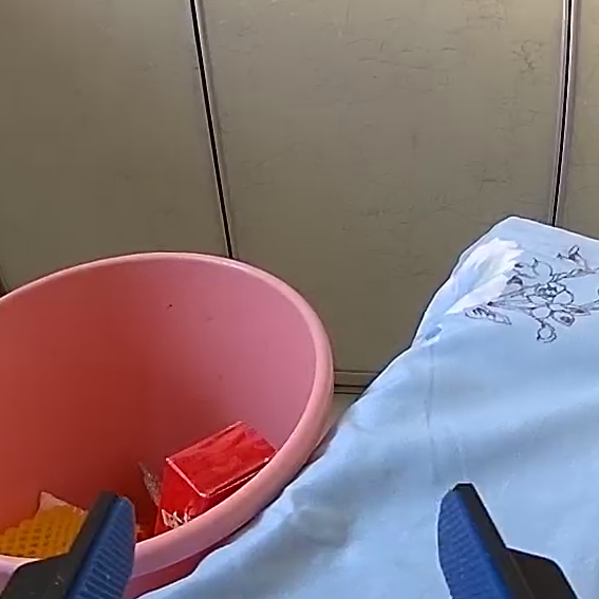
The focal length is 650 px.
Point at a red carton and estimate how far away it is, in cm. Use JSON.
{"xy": [221, 463], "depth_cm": 24.3}
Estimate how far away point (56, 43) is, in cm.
67.5
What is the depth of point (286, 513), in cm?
22.8
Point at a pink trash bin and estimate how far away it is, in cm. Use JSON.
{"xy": [98, 367], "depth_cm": 40.7}
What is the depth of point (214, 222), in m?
0.794
